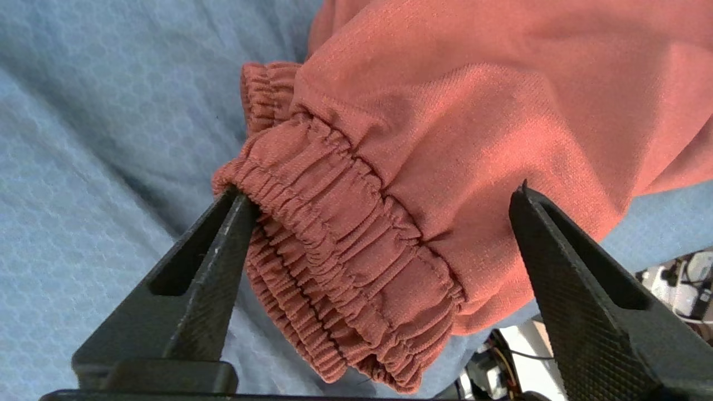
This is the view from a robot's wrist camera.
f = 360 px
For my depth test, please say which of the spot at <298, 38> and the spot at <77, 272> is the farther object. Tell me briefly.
My answer is the spot at <298, 38>.
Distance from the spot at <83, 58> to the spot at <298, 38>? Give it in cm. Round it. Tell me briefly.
I'd say 10cm.
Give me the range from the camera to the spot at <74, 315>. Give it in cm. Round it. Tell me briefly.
About 15cm from the camera.
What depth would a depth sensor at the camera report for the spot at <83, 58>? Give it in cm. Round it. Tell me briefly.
I'd estimate 15cm.
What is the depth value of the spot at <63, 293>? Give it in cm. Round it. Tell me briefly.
That's 15cm.
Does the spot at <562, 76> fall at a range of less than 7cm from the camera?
Nope
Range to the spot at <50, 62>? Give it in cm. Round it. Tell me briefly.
15cm or so.
